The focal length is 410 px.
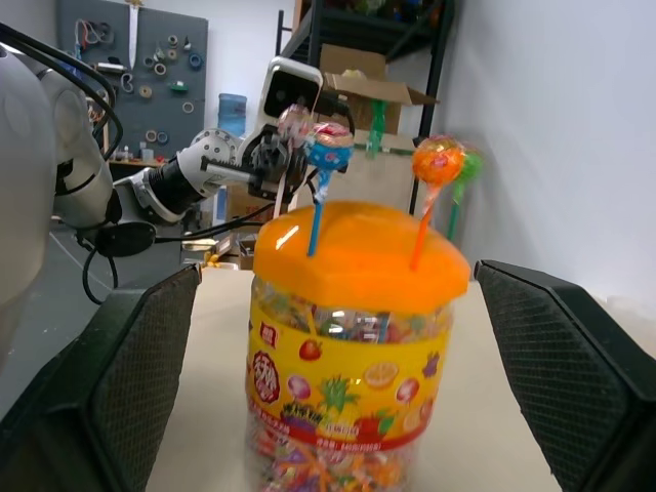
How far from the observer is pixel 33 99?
0.757 ft

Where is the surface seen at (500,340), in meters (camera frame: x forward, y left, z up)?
(0.092, -0.041, -0.022)

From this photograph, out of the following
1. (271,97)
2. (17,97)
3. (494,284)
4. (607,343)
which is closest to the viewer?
(607,343)

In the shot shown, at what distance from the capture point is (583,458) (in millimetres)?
63

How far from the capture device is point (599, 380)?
6.0 cm

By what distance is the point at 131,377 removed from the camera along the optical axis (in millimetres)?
64

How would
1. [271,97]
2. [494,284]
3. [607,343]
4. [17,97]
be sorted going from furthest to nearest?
[271,97], [17,97], [494,284], [607,343]

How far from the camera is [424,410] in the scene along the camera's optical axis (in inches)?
10.33

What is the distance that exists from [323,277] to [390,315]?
0.044 meters

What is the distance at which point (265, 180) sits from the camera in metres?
0.355

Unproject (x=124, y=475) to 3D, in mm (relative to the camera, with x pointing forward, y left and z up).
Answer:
(62, 31, -36)

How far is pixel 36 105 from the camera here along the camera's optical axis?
0.234 metres

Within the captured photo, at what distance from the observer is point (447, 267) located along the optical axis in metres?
0.238

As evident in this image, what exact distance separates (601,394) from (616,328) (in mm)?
12

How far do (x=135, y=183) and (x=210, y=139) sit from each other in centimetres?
10.3

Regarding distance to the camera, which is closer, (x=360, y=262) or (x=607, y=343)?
(x=607, y=343)

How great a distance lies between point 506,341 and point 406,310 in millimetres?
138

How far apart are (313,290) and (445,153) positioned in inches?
3.96

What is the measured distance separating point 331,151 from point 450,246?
10.6 centimetres

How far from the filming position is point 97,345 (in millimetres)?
62

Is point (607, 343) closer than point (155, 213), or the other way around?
point (607, 343)

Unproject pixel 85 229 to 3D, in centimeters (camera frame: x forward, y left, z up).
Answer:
(39.9, 23.5, 1.6)

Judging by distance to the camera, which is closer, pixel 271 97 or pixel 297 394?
pixel 297 394
